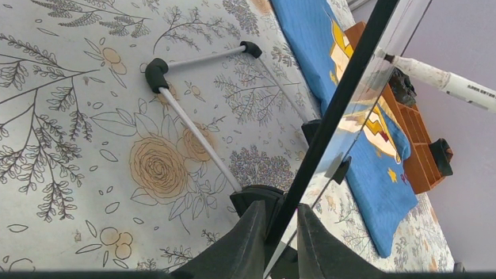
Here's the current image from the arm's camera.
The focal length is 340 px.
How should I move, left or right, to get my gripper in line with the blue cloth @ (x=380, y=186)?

right

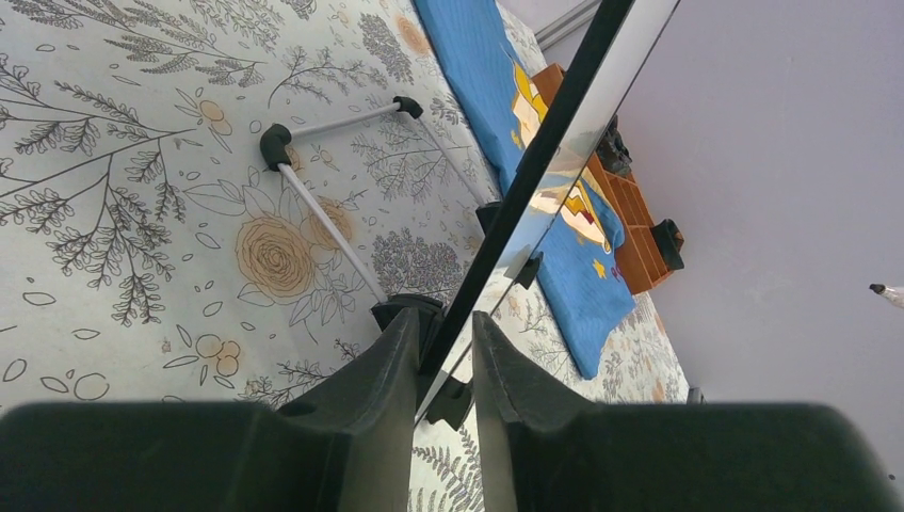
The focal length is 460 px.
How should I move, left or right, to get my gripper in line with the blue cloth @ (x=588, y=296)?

right

